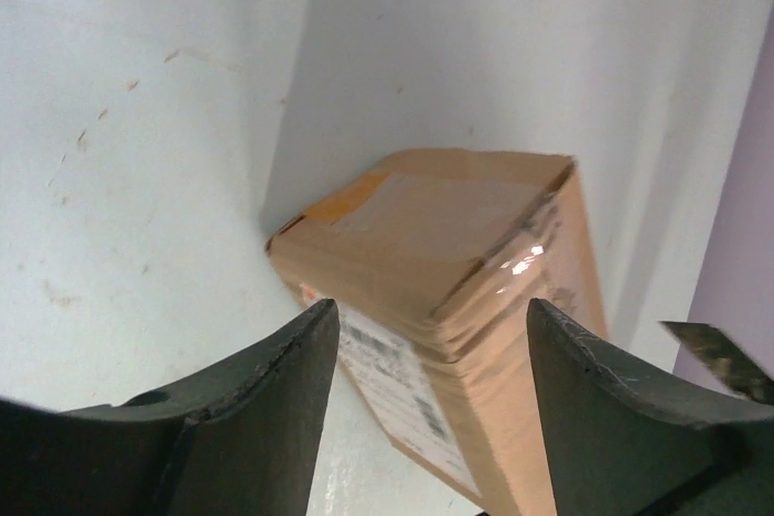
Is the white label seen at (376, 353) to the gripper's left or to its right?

left

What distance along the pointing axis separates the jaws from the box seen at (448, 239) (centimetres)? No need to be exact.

3 cm

